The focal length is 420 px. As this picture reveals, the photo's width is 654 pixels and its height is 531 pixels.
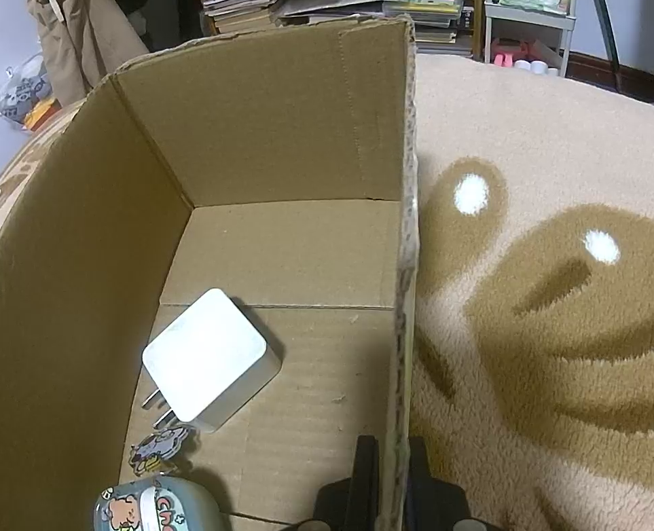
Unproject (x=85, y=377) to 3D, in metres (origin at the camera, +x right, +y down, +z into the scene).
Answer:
(-0.114, 0.046, 0.167)

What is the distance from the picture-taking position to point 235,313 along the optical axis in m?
0.184

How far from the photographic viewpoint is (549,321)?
0.578 feet

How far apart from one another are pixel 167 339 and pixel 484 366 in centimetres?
14.5

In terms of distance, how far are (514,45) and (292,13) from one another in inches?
22.42

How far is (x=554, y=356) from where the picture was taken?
166 mm

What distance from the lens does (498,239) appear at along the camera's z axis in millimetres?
210

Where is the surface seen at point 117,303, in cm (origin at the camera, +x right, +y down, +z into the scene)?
(-10.7, 1.5, 19.3)

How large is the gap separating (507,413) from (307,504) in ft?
0.305

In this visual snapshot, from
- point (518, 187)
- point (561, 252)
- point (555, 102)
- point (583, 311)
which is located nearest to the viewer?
point (583, 311)

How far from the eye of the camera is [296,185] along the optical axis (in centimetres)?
23.3

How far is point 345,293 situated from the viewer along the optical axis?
203 millimetres

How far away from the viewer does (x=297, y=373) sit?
18.5cm

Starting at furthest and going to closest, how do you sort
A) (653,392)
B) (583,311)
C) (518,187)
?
(518,187) → (583,311) → (653,392)

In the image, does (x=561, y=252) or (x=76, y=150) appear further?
(x=561, y=252)

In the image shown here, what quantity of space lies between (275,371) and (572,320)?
0.469 ft

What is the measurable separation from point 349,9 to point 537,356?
1014 millimetres

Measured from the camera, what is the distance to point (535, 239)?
0.673 ft

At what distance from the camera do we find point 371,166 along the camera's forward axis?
210 millimetres

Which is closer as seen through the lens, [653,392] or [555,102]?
[653,392]

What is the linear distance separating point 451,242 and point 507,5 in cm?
81.4

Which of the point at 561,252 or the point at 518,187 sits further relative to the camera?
the point at 518,187

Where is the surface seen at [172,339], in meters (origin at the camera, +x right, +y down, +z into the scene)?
(-0.072, 0.032, 0.183)
